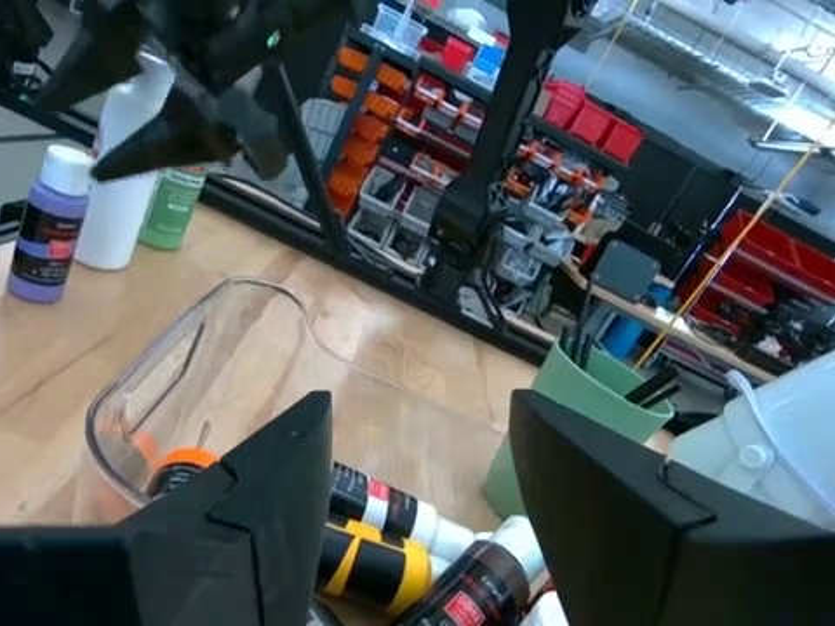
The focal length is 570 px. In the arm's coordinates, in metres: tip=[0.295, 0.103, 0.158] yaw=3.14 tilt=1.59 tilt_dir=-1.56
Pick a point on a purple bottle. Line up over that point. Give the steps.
Purple bottle: at (46, 223)
Going straight down, the gripper lands: below the picture
Offset right in the picture ≈ -0.187 m
Offset up in the picture ≈ 0.245 m
Picture right, in the arm's axes = (cos(yaw), sin(yaw)) = (cos(3.14), sin(3.14)) = (-1.000, 0.002)
Picture up, in the arm's axes = (-sin(yaw), cos(yaw)) = (-0.002, -1.000)
Move = offset right × picture right + offset up × picture up = -0.187 × (-1.000, 0.002) + 0.245 × (-0.002, -1.000) = (0.187, -0.245) m
New position = tip + move = (0.295, 0.103) + (0.187, -0.245) = (0.482, -0.142) m
Length of the move = √(0.187² + (-0.245)²) = 0.308 m
Already lined up (within 0.02 m)? 0.308 ≥ 0.02, so no
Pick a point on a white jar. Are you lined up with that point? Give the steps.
White jar: at (112, 226)
Going straight down, the gripper lands: below the picture
Offset right in the picture ≈ -0.178 m
Offset up in the picture ≈ 0.326 m
Picture right, in the arm's axes = (cos(yaw), sin(yaw)) = (cos(3.14), sin(3.14)) = (-1.000, 0.002)
Picture up, in the arm's axes = (-sin(yaw), cos(yaw)) = (-0.002, -1.000)
Move = offset right × picture right + offset up × picture up = -0.178 × (-1.000, 0.002) + 0.326 × (-0.002, -1.000) = (0.177, -0.326) m
New position = tip + move = (0.295, 0.103) + (0.177, -0.326) = (0.472, -0.223) m
Length of the move = √(0.177² + (-0.326)²) = 0.371 m
Lined up (within 0.02 m)? 0.371 ≥ 0.02, so no
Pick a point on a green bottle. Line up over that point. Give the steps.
Green bottle: at (173, 202)
Going straight down, the gripper lands: below the picture
Offset right in the picture ≈ -0.161 m
Offset up in the picture ≈ 0.406 m
Picture right, in the arm's axes = (cos(yaw), sin(yaw)) = (cos(3.14), sin(3.14)) = (-1.000, 0.002)
Picture up, in the arm's axes = (-sin(yaw), cos(yaw)) = (-0.002, -1.000)
Move = offset right × picture right + offset up × picture up = -0.161 × (-1.000, 0.002) + 0.406 × (-0.002, -1.000) = (0.160, -0.406) m
New position = tip + move = (0.295, 0.103) + (0.160, -0.406) = (0.455, -0.303) m
Length of the move = √(0.160² + (-0.406)²) = 0.436 m
Already lined up (within 0.02 m)? 0.436 ≥ 0.02, so no
